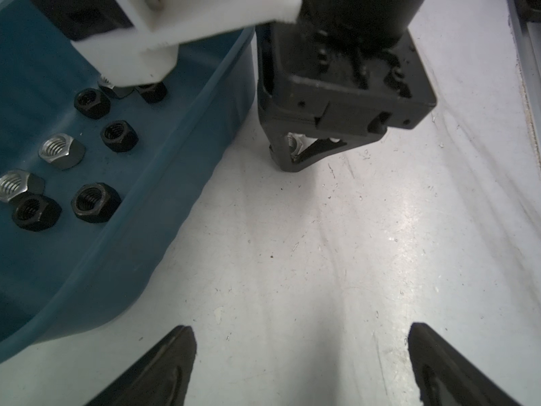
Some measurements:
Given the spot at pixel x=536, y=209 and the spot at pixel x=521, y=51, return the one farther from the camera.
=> the spot at pixel x=521, y=51
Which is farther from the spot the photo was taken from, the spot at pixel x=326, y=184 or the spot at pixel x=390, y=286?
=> the spot at pixel x=326, y=184
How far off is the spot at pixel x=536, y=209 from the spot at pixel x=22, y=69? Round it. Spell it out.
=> thirty-eight centimetres
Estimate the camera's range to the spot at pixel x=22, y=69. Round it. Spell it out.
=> seventeen centimetres
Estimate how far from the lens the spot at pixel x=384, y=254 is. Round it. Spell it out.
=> fifteen centimetres
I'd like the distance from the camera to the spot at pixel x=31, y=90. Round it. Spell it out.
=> eighteen centimetres
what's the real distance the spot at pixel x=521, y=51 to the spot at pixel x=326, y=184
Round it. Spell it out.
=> twenty-five centimetres
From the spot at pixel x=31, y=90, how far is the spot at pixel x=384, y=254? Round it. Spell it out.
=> twenty-seven centimetres
